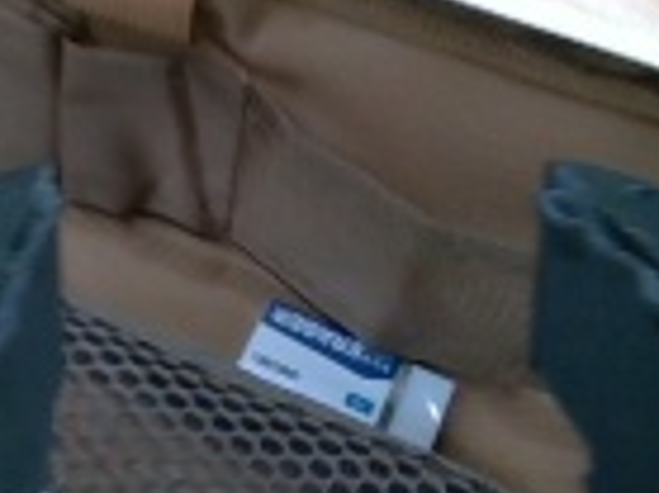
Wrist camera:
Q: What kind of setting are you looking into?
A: A brown fabric bag or case interior
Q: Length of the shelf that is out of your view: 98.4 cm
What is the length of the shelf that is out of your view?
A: The shelf is 98.4 cm long.
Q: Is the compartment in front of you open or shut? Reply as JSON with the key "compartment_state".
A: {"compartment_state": "open"}
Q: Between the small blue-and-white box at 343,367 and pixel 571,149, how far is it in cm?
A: 7.2
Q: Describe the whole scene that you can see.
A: You are looking into a brown fabric compartment with a mesh panel along the lower part of the view. A small item with blue and white printing and a plain pale end rests near the mesh. Dark gripper fingers show at the left and right edges, and the image is rather blurry.
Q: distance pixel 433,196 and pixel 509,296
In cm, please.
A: 2.4
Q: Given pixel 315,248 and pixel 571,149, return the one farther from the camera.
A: pixel 315,248
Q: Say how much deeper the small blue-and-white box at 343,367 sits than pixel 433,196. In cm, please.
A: 3.4
